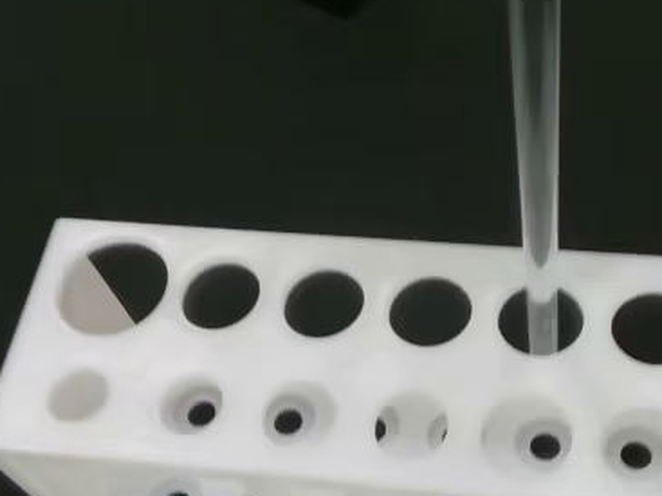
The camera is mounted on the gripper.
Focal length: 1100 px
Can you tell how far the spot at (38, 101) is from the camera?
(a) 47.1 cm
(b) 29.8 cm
a
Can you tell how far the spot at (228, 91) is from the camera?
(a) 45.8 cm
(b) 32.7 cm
a
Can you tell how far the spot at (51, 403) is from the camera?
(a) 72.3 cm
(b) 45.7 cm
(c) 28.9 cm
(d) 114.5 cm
c
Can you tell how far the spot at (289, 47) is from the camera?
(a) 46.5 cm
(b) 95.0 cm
a
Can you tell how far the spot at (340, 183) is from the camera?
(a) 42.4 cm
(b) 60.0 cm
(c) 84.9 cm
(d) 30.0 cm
a
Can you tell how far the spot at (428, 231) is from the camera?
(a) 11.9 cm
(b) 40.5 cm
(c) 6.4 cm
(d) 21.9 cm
b
